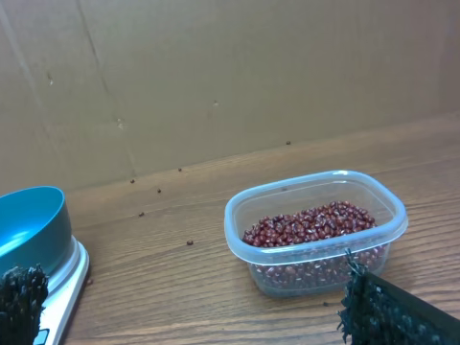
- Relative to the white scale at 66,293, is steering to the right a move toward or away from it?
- away from
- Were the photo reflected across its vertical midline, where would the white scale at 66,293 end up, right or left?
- right
